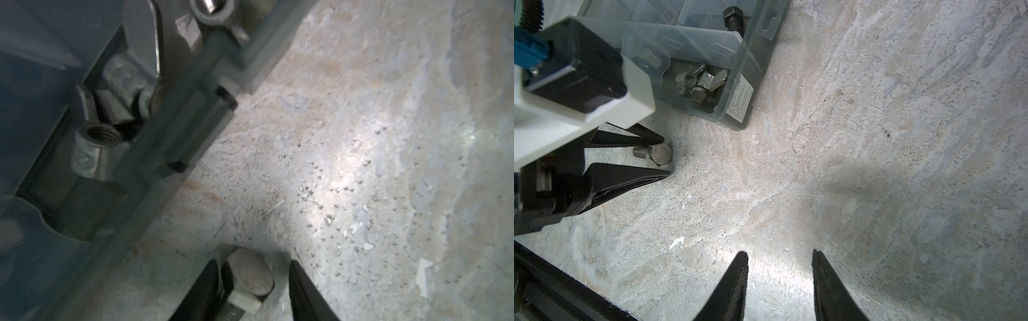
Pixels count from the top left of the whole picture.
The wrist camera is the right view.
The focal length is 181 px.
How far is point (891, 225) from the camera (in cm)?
13.7
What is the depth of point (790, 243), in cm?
15.8
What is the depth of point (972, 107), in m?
0.133
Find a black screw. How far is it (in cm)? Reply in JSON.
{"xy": [734, 17], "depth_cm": 19.8}
